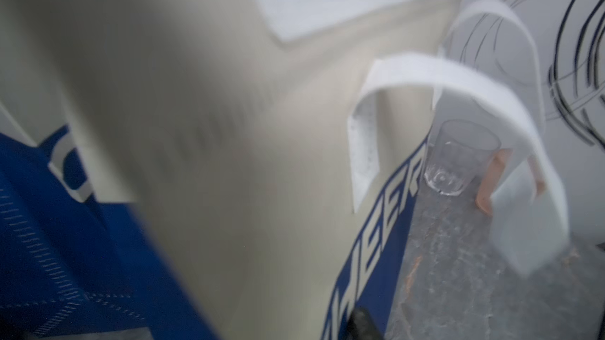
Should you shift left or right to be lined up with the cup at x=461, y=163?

right

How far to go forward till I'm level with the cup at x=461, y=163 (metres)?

0.269 m

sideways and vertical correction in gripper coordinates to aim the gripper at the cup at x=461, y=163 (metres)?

right 0.213 m; down 0.050 m

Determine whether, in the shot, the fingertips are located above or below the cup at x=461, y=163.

below

